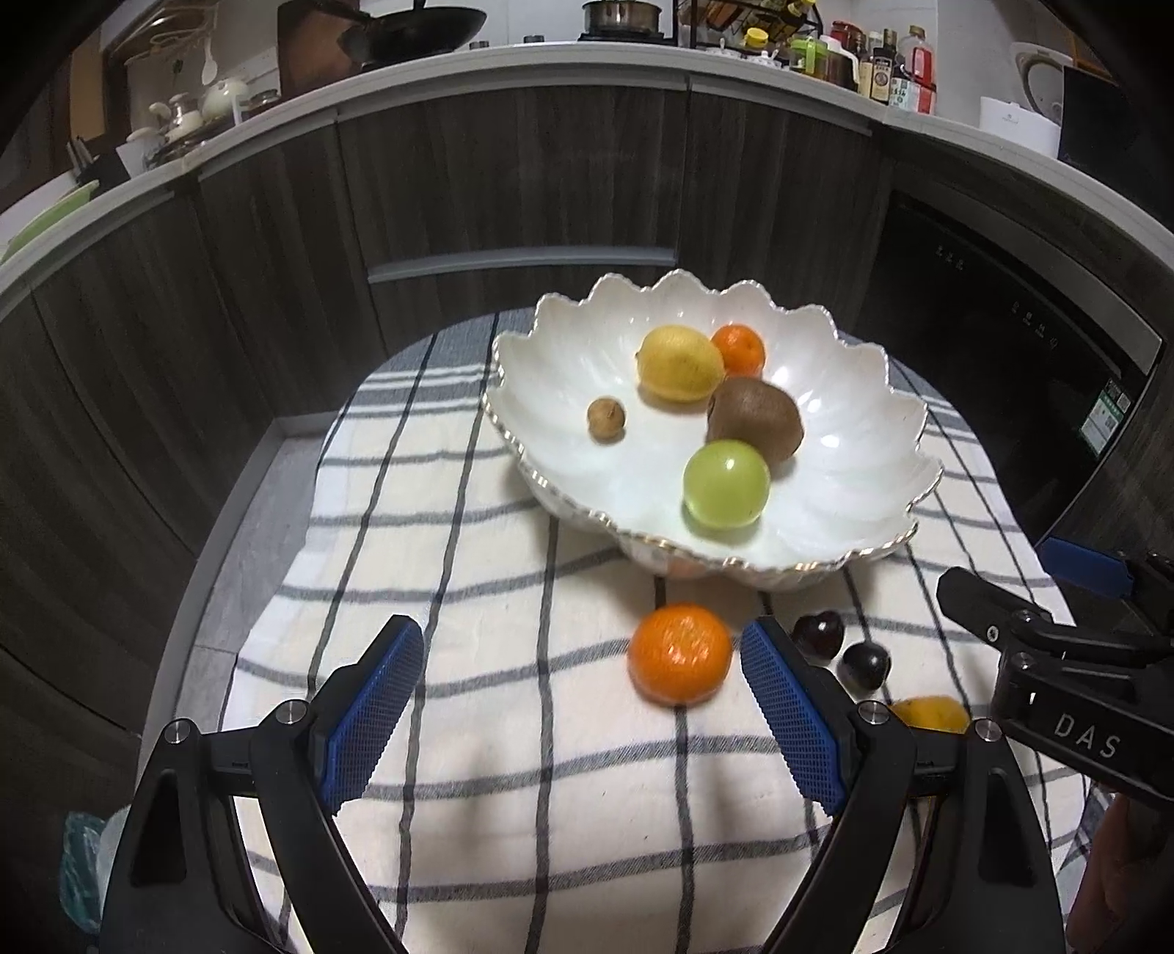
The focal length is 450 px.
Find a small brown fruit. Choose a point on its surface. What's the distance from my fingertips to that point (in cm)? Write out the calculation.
Where the fingertips would meet: at (581, 616), depth ≈ 13.1 cm
Small brown fruit: at (607, 420), depth ≈ 28.9 cm
Forward = object depth - fingertip depth = 28.9 - 13.1 = 15.8 cm
Right of the fingertips ≈ 1.6 cm
Down from the fingertips ≈ -8.6 cm
Total distance = sqrt(forward^2 + right^2 + down^2) = sqrt(15.8^2 + 1.6^2 + (-8.6)^2) = 18.1 cm
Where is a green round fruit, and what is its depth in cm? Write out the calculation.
Position in the image: (726, 483)
Edge pixels: (726, 439), (726, 533)
Apparent size = 533 - 439 = 94 px
True size ≈ 5.0 cm
Distance = focal length * true size / apparent size = 450 * 5.0 / 94 = 23.9 cm
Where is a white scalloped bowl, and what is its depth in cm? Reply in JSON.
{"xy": [866, 410], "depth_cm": 28.2}
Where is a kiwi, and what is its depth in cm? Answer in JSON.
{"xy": [756, 420], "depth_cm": 25.2}
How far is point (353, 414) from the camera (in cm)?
33.6
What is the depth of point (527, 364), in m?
0.288
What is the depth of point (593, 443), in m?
0.297
